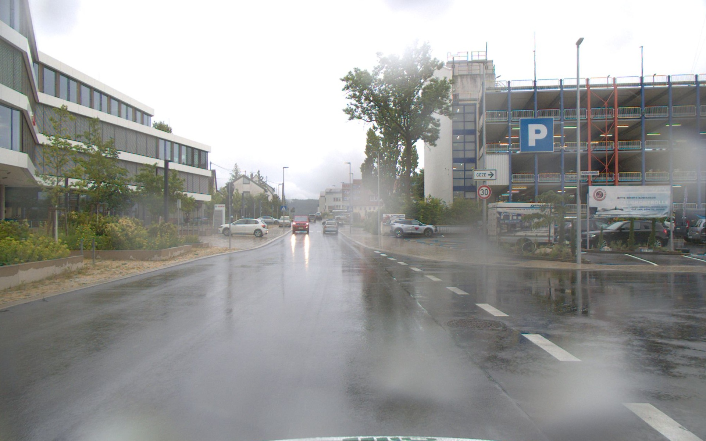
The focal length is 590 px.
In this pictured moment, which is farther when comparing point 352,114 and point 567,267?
point 352,114

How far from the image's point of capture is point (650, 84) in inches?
2343

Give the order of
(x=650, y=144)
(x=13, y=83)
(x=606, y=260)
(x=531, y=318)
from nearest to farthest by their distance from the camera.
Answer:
(x=606, y=260) → (x=531, y=318) → (x=13, y=83) → (x=650, y=144)

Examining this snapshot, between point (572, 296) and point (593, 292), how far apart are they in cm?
507

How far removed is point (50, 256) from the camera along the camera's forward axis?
619 inches

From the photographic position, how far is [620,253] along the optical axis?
26666mm

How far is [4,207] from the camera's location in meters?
62.7

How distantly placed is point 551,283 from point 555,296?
1.82 ft

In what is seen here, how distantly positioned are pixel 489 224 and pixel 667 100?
47.4m

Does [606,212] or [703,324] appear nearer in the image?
[703,324]

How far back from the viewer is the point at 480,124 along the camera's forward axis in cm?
6441

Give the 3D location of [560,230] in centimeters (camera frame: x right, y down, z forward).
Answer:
(862, 57, 2540)

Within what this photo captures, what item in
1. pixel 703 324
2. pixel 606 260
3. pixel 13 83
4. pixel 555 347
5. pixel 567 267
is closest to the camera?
pixel 555 347

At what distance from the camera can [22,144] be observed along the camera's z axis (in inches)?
1804

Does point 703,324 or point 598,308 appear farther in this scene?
point 598,308

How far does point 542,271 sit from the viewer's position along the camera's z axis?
76.5 ft

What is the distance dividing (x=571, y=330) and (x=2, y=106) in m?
45.2

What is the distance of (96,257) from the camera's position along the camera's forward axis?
21165 millimetres

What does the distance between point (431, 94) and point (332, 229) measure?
19.7 metres

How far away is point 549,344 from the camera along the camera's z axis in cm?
743

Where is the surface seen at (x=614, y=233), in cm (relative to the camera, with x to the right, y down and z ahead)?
(1219, 77, 2830)

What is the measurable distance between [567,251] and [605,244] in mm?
6076

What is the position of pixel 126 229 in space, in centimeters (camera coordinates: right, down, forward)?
(-892, 46, 2277)
